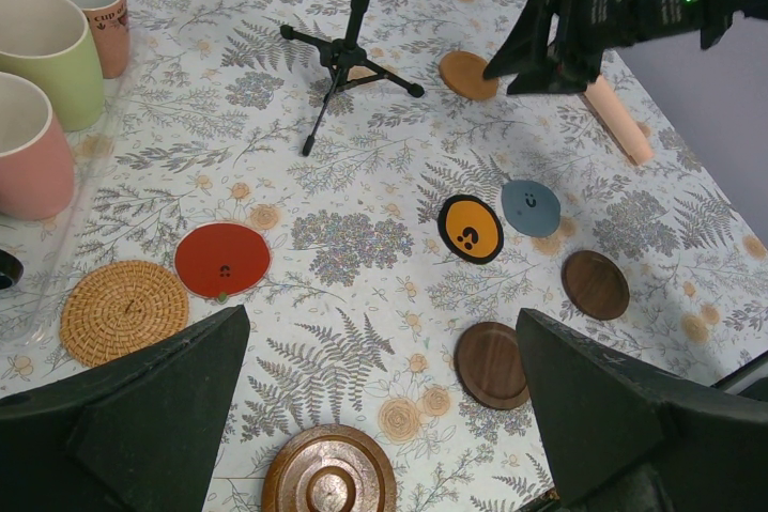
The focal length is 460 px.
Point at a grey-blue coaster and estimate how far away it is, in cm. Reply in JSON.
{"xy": [531, 204], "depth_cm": 58.3}
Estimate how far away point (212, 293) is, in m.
0.420
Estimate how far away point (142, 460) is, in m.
0.085
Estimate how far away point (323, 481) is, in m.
0.373
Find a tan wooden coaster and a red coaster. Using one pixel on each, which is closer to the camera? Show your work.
Tan wooden coaster: pixel (462, 65), depth ≈ 66.4 cm
Red coaster: pixel (223, 258), depth ≈ 43.7 cm
Depths: 43.7 < 66.4
Answer: red coaster
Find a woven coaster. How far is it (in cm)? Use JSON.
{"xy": [128, 304], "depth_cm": 39.2}
